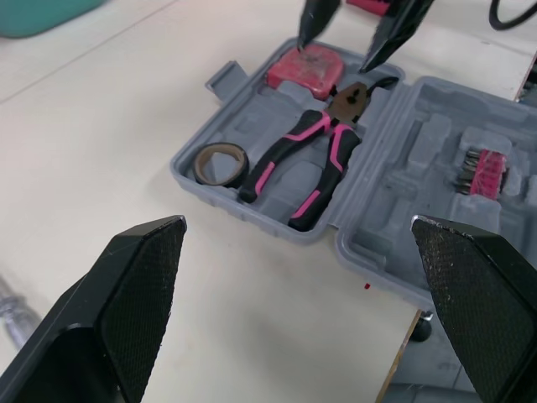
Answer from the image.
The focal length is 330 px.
Query: I want to know how far the pliers is from the camera. Answer in centimetres.
Result: I'd estimate 28.1 centimetres.
Query: Tell me if the tape roll is wider than 2 centimetres. (Y/N)
Result: Y
Query: Give the depth of the tape roll relative to the camera. Answer in centimetres.
Result: 25.9 centimetres or so.
